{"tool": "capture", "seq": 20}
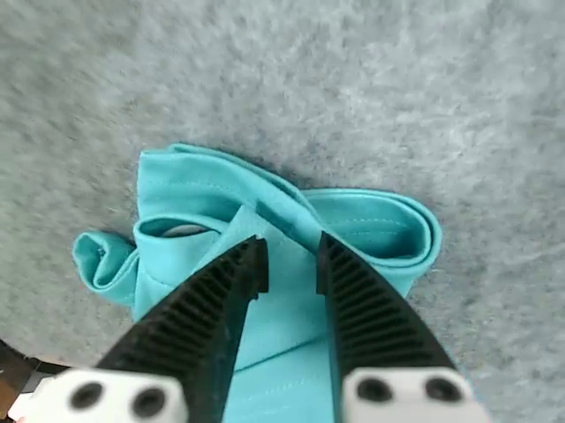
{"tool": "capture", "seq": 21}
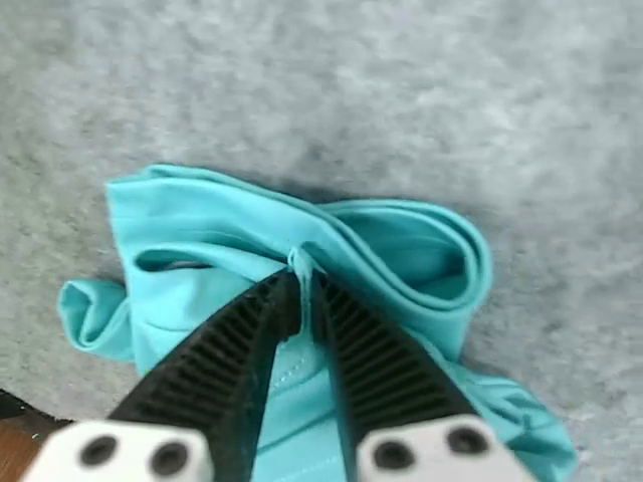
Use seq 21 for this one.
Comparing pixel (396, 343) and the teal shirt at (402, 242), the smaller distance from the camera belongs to pixel (396, 343).
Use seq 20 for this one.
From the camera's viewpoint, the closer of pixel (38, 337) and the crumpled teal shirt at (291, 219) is the crumpled teal shirt at (291, 219).
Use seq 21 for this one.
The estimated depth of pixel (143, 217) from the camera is 13 centimeters.
